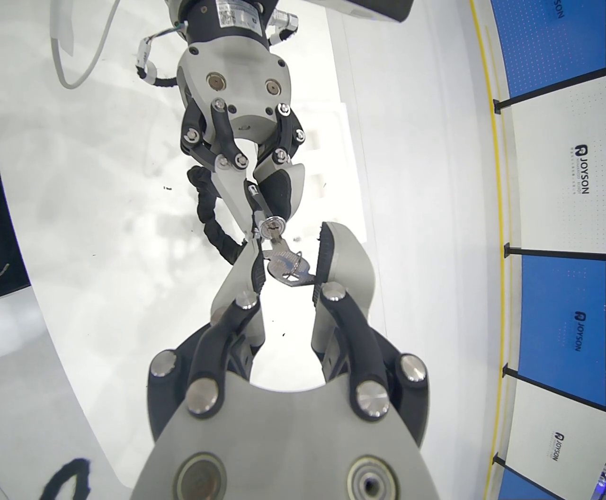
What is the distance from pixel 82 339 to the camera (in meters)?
0.329

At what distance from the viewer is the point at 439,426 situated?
1.909 metres

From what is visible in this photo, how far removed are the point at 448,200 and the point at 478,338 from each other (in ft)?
4.800

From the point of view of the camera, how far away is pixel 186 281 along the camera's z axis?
0.394m

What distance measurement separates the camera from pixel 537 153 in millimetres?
2102

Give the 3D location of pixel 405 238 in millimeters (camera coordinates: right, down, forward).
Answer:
(758, -25, 1555)

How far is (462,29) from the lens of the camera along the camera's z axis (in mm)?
1840

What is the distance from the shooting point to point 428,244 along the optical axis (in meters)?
1.681

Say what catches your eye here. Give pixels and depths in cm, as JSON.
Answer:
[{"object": "key", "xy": [284, 264], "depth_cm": 12.6}]

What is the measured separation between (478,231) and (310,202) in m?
2.316

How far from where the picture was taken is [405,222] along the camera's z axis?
1.549 meters

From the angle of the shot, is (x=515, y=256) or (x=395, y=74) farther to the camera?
(x=515, y=256)

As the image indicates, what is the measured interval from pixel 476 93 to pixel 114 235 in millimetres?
2919

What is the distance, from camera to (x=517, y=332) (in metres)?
2.438

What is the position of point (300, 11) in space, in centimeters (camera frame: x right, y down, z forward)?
(1.0, -49.0, 44.6)

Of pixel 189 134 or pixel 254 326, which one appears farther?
pixel 189 134

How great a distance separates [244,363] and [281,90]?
17.6 cm

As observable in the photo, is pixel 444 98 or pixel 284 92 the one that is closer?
pixel 284 92
